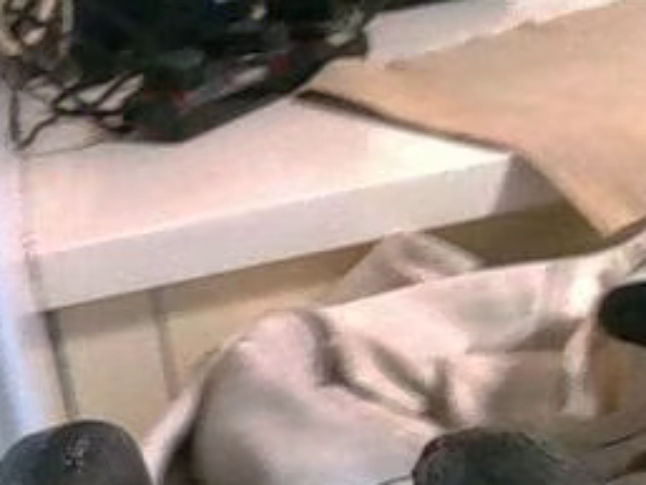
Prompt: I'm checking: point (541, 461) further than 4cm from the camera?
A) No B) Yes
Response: B) Yes

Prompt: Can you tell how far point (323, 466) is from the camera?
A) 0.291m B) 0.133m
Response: A) 0.291m

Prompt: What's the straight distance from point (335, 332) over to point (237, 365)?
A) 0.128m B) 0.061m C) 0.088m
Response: B) 0.061m

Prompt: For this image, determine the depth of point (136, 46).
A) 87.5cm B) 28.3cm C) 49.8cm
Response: A) 87.5cm

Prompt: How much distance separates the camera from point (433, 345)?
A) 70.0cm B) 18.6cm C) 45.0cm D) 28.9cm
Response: C) 45.0cm

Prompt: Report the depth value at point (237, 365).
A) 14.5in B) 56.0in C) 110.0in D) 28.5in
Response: A) 14.5in

